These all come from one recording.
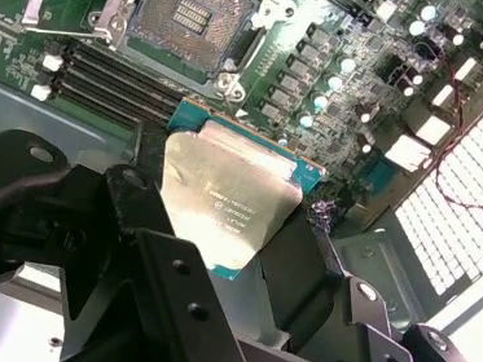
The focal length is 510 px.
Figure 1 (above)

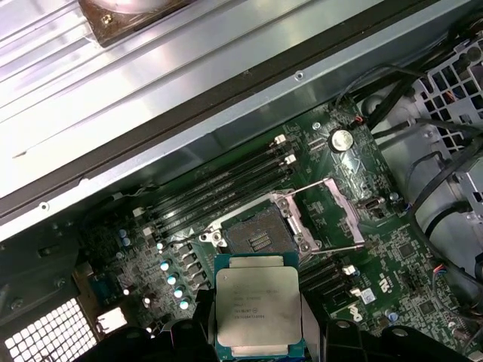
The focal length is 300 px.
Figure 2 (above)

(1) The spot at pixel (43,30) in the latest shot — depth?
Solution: The distance from the camera to the spot at pixel (43,30) in the latest shot is 0.310 m.
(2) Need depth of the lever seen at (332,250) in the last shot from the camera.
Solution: The z-distance from the camera to the lever seen at (332,250) in the last shot is 0.285 m.
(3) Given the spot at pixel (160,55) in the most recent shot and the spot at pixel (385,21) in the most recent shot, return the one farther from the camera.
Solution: Between the spot at pixel (160,55) in the most recent shot and the spot at pixel (385,21) in the most recent shot, the greater distance from the camera belongs to the spot at pixel (160,55) in the most recent shot.
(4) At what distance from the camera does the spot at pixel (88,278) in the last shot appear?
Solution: The depth at the spot at pixel (88,278) in the last shot is 0.278 m.
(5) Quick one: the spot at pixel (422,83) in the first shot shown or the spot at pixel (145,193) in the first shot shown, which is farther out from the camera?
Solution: Of the spot at pixel (145,193) in the first shot shown and the spot at pixel (422,83) in the first shot shown, the one with the larger depth is the spot at pixel (422,83) in the first shot shown.
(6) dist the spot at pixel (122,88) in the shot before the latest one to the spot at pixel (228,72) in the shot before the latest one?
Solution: The estimated distance from the spot at pixel (228,72) in the shot before the latest one to the spot at pixel (122,88) in the shot before the latest one is 0.065 m.
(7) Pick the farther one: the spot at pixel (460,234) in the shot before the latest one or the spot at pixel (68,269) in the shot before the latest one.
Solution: Comparing how far the spot at pixel (460,234) in the shot before the latest one and the spot at pixel (68,269) in the shot before the latest one are from the camera, the farther is the spot at pixel (460,234) in the shot before the latest one.
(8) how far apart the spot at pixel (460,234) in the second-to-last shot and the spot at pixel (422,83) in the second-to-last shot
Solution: Between the spot at pixel (460,234) in the second-to-last shot and the spot at pixel (422,83) in the second-to-last shot, the distance is 0.099 m.
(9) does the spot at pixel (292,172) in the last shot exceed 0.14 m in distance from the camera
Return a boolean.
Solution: True
